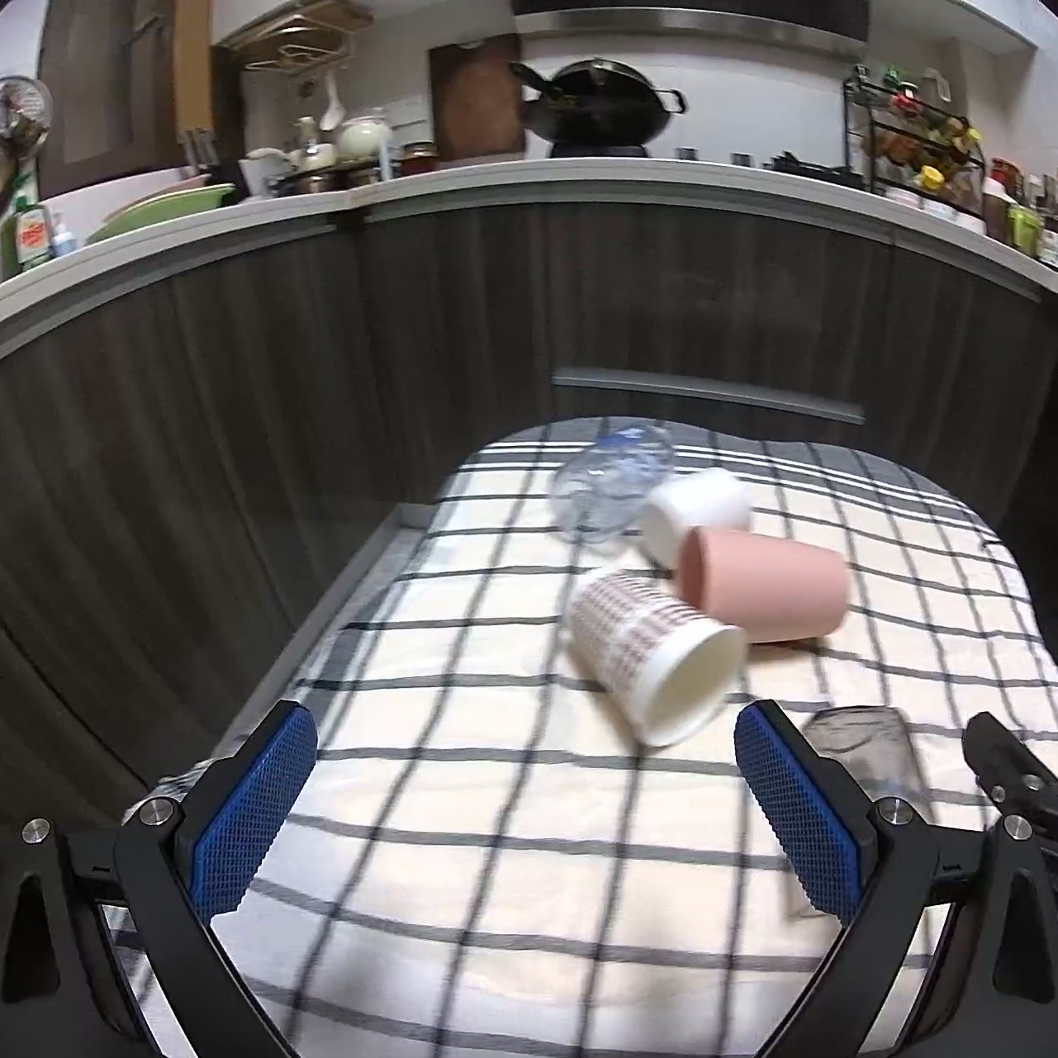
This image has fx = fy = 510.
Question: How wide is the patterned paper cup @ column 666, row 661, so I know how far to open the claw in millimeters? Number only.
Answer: 61

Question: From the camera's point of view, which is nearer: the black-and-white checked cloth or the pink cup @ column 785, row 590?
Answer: black-and-white checked cloth

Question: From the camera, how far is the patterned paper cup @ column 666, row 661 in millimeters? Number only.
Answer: 224

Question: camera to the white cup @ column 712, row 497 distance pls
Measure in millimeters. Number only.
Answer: 335

